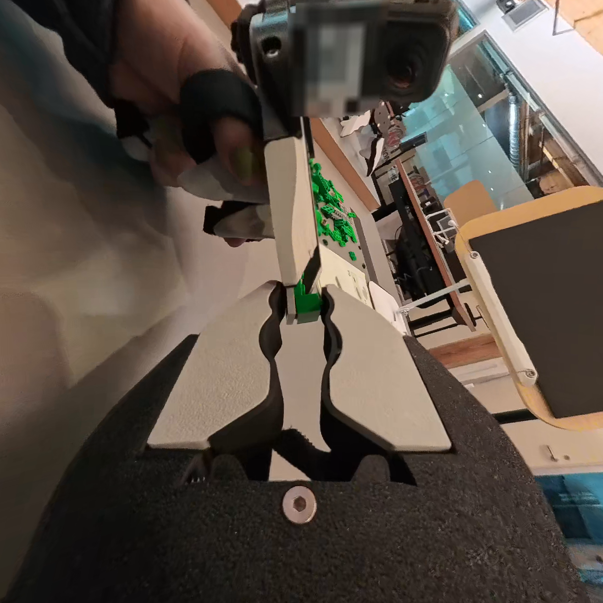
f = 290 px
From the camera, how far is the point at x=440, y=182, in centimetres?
about 444.1cm
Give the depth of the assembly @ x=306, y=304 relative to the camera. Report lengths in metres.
about 0.118m
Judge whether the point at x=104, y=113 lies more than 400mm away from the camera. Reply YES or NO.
NO
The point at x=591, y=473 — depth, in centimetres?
about 268.1cm
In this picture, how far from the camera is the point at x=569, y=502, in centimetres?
about 272.5cm
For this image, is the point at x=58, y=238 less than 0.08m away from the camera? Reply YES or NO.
NO
